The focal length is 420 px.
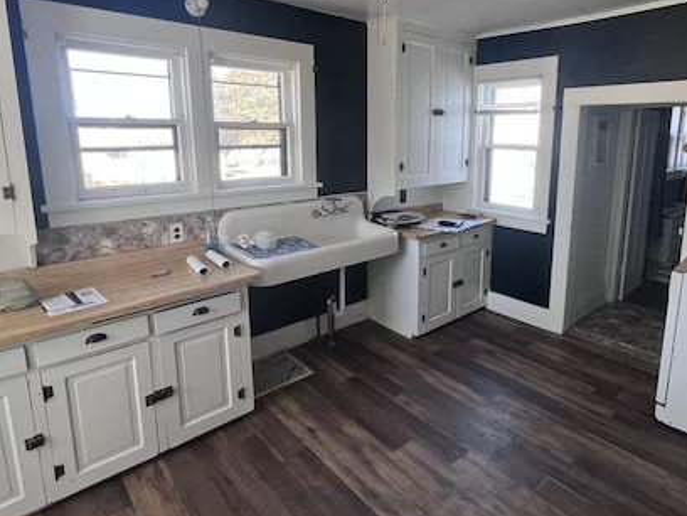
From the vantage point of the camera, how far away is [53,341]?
1.89 metres

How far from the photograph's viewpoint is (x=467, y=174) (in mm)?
3786

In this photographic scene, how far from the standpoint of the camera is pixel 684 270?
2095 millimetres

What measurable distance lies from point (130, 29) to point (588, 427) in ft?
11.0

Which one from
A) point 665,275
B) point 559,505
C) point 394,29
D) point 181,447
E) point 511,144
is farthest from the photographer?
point 665,275

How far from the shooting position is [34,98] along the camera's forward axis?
2123 millimetres

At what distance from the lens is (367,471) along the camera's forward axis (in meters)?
2.21

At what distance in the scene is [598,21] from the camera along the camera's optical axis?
2692 mm

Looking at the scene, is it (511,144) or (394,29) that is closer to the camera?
(394,29)

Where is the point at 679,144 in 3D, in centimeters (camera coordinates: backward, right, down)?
(-450, 392, -133)

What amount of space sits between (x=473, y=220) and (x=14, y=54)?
3.25 m

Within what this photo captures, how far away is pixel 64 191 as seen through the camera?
90.0 inches

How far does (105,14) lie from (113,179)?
0.87m

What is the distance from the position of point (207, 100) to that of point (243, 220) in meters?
0.79

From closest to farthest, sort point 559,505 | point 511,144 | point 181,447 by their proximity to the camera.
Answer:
point 559,505 < point 181,447 < point 511,144

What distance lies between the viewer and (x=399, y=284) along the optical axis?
343cm

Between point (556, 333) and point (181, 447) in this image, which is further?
point (556, 333)

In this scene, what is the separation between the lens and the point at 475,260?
3.68 m

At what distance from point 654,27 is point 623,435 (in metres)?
2.51

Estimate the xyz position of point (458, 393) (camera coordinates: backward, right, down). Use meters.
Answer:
(-2.75, 0.75, 0.83)

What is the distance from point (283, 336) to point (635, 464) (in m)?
2.28

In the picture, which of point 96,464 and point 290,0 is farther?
point 290,0

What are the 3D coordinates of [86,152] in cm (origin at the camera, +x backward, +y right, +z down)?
(-235, -137, -59)
